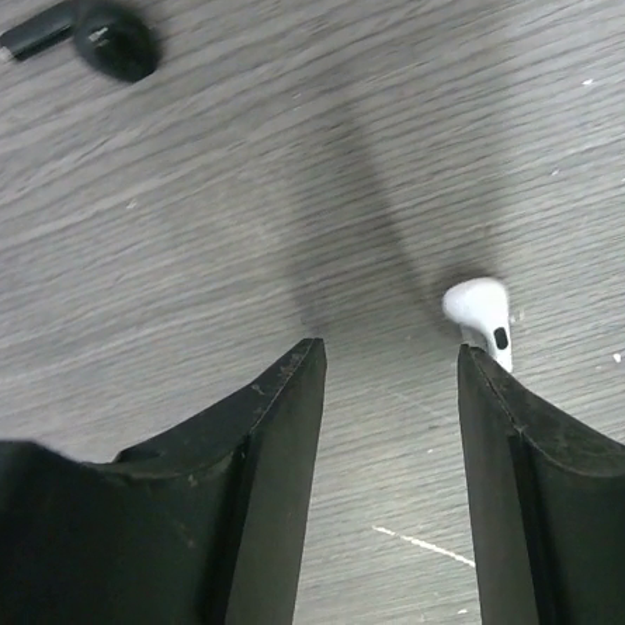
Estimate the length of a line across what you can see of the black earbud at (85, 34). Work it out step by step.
Real span ≈ 2.7 cm
Edge pixels: (23, 22), (157, 48)
Apparent span = √((157 − 23)² + (48 − 22)²) = 136 px
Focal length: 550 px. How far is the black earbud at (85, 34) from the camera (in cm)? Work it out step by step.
Distance = focal length × real span / apparent span = 550 × 2.7 / 136 = 10.9 cm
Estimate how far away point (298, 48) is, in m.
0.119
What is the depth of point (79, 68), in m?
0.120
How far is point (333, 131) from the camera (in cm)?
12.8
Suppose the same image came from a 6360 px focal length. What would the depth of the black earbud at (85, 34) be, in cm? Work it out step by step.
Distance = focal length × real span / apparent span = 6360 × 2.7 / 136 = 126.3 cm
